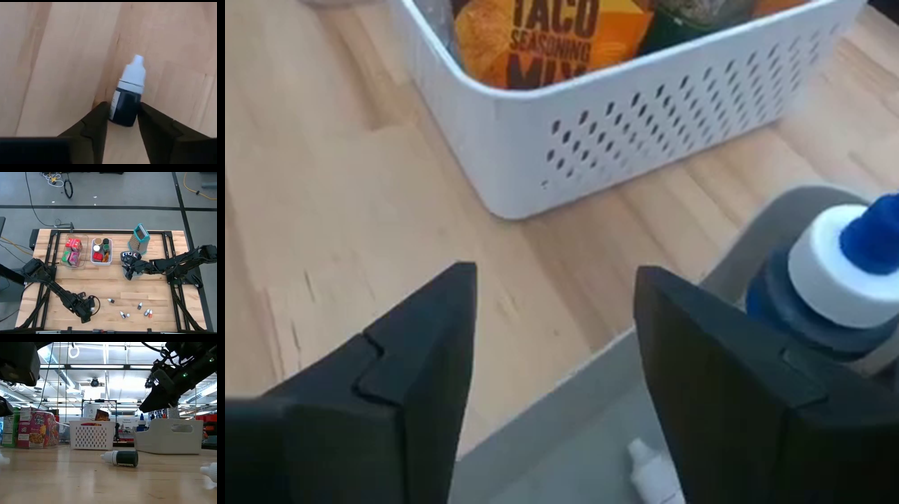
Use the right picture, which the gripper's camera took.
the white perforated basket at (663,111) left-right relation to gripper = Right
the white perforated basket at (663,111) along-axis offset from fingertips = 13.0 cm
